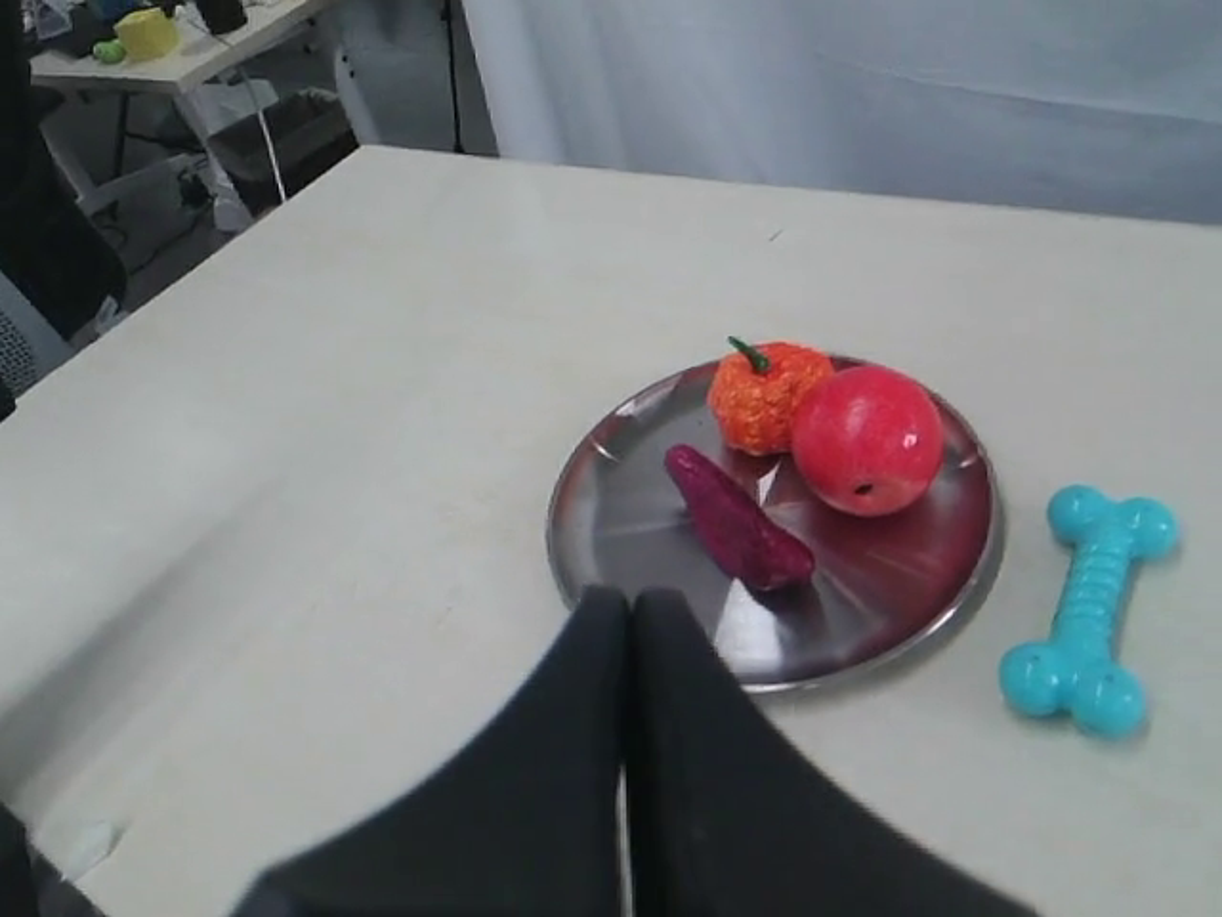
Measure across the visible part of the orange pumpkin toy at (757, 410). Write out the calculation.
Actual size ≈ 7.6 cm
Edge pixels: (740, 450), (788, 342)
Size in the image = √((788 − 740)² + (450 − 342)²) = 118 px
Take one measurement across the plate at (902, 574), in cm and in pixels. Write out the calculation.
Actual size ≈ 26.1 cm
Edge pixels: (553, 498), (998, 567)
Size in the image = √((998 − 553)² + (567 − 498)²) = 450 px
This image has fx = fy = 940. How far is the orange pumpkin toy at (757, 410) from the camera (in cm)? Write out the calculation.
Depth = focal length × actual size / size in the image = 940 × 7.6 / 118 = 60.5 cm
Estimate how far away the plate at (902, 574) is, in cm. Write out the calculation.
Depth = focal length × actual size / size in the image = 940 × 26.1 / 450 = 54.5 cm
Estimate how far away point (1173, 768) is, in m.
0.411
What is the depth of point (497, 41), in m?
1.310
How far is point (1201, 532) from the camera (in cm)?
49.2
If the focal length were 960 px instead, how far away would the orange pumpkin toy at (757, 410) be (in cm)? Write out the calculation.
Depth = focal length × actual size / size in the image = 960 × 7.6 / 118 = 61.8 cm
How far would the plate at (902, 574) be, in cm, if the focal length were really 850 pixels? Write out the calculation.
Depth = focal length × actual size / size in the image = 850 × 26.1 / 450 = 49.3 cm
